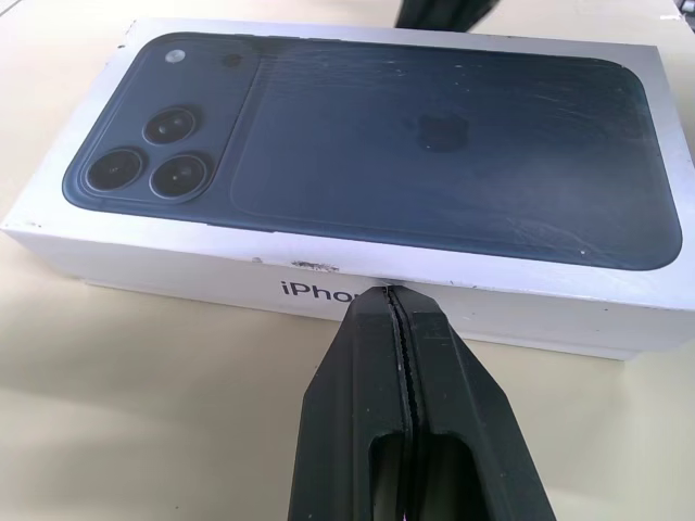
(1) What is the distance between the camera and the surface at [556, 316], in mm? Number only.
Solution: 97
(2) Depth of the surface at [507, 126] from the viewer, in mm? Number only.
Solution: 113
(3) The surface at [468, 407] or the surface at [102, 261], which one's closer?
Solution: surface at [468, 407]
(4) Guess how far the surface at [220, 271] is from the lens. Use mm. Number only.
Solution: 106
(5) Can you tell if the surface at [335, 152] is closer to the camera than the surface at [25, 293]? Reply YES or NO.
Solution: YES
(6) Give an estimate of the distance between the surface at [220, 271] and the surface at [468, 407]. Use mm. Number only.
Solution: 69
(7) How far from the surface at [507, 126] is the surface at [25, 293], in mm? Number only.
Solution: 155
